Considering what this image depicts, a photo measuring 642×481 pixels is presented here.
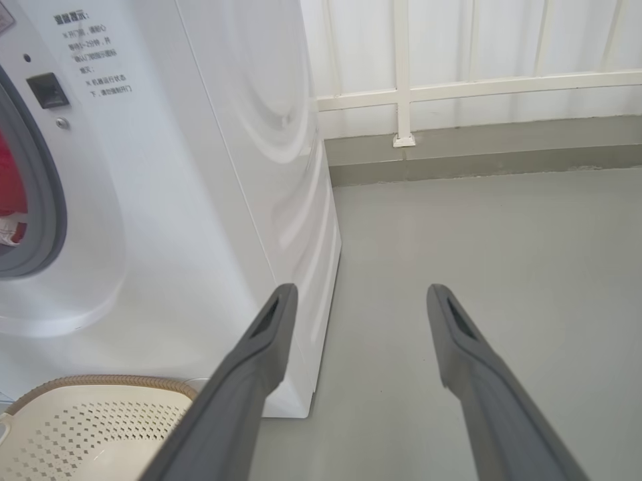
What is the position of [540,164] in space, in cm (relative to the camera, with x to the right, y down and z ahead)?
(64.8, -22.7, 93.3)

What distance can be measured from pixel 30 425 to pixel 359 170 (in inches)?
36.95

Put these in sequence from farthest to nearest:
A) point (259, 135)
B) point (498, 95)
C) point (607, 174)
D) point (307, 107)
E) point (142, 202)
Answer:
point (498, 95) → point (607, 174) → point (307, 107) → point (259, 135) → point (142, 202)

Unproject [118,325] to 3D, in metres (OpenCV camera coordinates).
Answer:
(-0.222, 0.094, 0.371)

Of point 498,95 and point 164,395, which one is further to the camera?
point 498,95

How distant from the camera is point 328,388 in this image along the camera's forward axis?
0.510 meters

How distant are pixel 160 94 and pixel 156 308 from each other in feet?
0.703

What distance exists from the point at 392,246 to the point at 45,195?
638mm

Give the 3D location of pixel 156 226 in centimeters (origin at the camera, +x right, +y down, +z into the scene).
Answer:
(-13.2, -1.1, 27.8)

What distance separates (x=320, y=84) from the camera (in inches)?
43.12

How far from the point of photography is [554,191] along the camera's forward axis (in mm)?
848

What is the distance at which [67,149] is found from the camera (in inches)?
10.60

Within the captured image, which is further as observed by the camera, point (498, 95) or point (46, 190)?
point (498, 95)

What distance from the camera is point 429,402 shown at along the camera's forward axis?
45.8 centimetres

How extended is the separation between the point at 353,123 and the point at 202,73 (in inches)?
39.25

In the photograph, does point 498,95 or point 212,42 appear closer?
point 212,42

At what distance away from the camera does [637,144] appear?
84.4 centimetres

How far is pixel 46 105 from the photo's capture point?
0.823ft

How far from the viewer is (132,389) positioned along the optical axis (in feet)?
1.425

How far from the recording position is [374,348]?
0.557 metres

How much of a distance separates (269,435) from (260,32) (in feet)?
1.699

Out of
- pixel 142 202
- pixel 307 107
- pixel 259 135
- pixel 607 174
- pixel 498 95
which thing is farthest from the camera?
pixel 498 95

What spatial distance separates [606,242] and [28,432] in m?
1.061
